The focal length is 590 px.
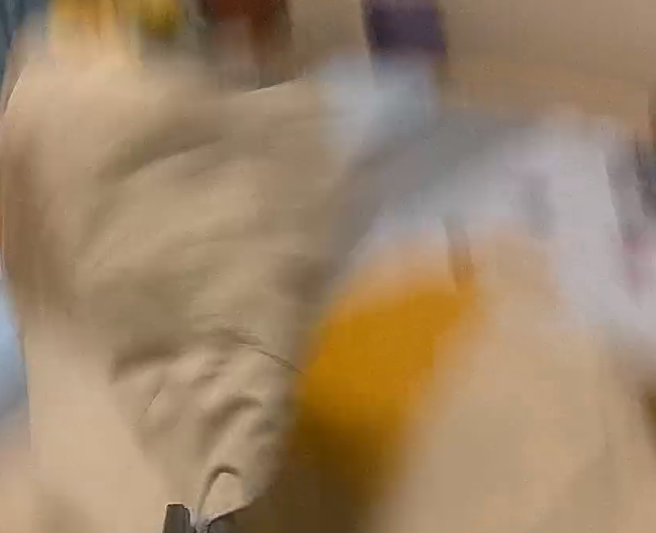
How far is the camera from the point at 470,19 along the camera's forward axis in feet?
4.811

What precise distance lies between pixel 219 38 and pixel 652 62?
1083 millimetres

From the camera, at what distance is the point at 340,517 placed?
309 millimetres

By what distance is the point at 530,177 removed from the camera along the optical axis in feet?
2.555

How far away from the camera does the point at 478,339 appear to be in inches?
17.83

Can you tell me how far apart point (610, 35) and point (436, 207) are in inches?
36.48

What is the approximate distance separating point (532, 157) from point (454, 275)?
40.5 cm

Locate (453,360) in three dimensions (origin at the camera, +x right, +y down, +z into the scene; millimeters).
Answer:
(96, 67, 432)

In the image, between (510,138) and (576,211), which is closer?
(576,211)

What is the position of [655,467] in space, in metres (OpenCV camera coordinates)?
(0.215, 0.112, 0.317)

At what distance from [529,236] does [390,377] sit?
0.293m

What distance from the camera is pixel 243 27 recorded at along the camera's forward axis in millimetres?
1472

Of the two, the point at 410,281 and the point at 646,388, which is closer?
the point at 646,388

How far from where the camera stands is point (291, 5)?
1.457 metres

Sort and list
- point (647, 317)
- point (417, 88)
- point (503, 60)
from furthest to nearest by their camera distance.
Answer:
point (503, 60) > point (417, 88) > point (647, 317)

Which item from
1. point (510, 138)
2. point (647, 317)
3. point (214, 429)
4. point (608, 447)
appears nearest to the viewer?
point (214, 429)

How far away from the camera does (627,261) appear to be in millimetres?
560

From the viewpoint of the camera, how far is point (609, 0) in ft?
3.917

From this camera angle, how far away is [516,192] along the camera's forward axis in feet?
2.417

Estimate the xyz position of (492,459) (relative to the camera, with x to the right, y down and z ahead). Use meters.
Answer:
(0.106, 0.114, 0.343)

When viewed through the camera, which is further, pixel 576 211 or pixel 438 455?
pixel 576 211

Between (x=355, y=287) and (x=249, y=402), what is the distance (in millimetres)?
400

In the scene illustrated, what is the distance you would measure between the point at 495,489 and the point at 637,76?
1275 mm
